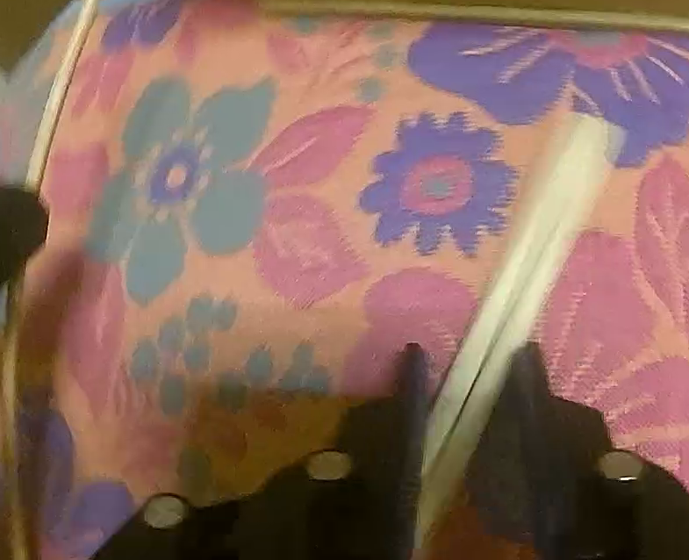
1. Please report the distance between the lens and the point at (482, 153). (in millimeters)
It's 143 mm away.
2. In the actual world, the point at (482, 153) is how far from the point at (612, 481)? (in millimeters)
It comes to 98 mm.
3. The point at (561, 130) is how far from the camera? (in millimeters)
Looks like 138 mm.
